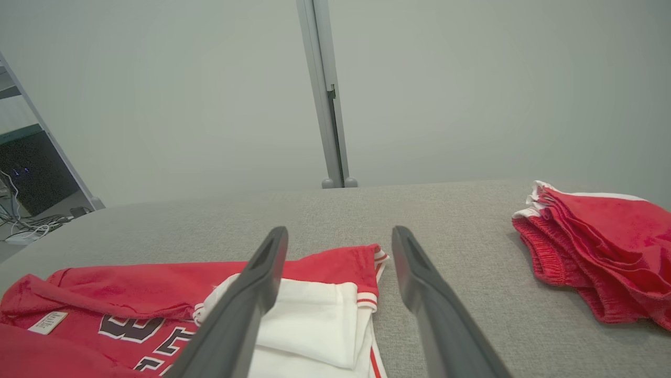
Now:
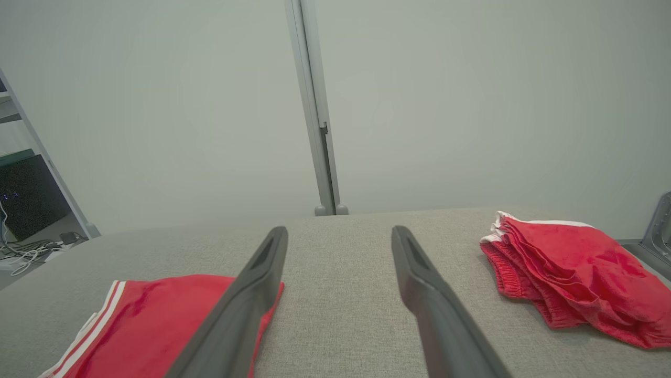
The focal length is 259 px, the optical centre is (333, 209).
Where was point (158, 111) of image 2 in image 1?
[153, 76]
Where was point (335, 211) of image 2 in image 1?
[344, 184]
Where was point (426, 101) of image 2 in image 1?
[447, 59]
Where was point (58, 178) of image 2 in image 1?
[59, 151]
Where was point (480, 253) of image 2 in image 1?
[511, 230]
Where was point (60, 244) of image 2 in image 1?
[70, 219]
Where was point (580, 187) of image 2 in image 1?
[616, 160]
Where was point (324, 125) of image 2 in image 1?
[331, 88]
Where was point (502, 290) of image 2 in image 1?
[540, 274]
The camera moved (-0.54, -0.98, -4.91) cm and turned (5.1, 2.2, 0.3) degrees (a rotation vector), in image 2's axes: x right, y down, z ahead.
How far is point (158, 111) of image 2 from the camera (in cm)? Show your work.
Match in image 1: (153, 76)
Lens distortion: small
Without the rotation = (153, 76) rotated by (-5.1, -2.2, -0.3) degrees = (145, 102)
Disparity in x = 145 − 158 = -13 px
Pixels from centre = 145 − 333 = -188 px
Depth = (focal length × move right − pixels from centre × move ahead) ÷ disparity = (259 × (-0.54) − (-188) × (-4.91)) ÷ (-13) = (-139.86 − 923.08) ÷ (-13) = -1062.94 ÷ (-13) = 81.8 cm
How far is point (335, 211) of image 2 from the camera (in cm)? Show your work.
Match in image 1: (344, 184)
Lens distortion: small
Without the rotation = (344, 184) rotated by (-5.1, -2.2, -0.3) degrees = (334, 207)
Disparity in y = 207 − 211 = -4 px, too small to triangulate
Estimated depth ≈ 89.6 cm
